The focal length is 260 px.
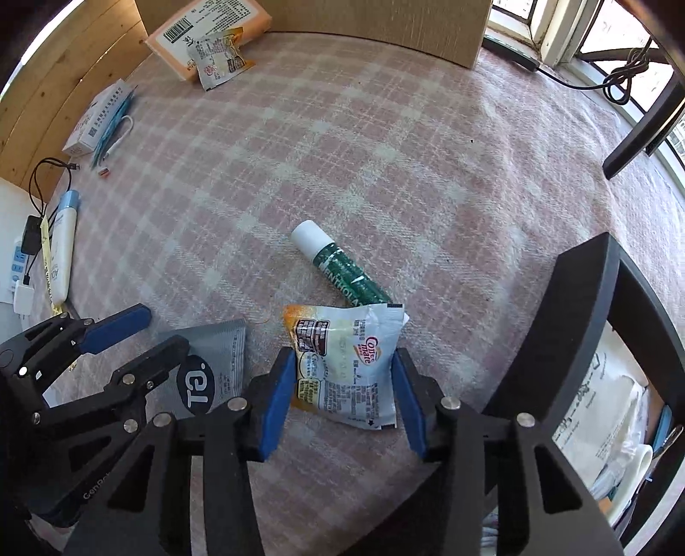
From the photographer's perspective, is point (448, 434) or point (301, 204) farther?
point (301, 204)

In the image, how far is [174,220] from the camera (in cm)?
15.5

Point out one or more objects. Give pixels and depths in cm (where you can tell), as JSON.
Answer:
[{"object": "black organizer box", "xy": [600, 342]}, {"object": "green Mentholatum stick", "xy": [338, 265], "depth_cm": 12.2}]

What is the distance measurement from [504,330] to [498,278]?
2.8cm

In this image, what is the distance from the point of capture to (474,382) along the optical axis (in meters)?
0.12

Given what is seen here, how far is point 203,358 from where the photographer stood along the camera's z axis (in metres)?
0.13

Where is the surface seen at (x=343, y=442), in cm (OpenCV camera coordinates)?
(0.0, 8.3, 12.1)

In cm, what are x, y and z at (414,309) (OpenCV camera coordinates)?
(3.5, 1.2, 12.7)

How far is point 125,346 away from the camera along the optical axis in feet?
0.48

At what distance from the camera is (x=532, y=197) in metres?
0.13

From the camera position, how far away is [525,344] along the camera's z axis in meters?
0.11

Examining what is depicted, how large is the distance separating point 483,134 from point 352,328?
149 mm

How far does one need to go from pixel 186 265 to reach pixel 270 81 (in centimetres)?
16.2

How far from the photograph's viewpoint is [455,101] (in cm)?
14.1

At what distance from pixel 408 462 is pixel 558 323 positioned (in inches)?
4.12

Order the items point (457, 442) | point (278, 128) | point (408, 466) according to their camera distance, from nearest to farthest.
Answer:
point (457, 442), point (408, 466), point (278, 128)

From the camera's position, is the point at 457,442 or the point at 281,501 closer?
the point at 457,442

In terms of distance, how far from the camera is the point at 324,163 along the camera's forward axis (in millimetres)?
145
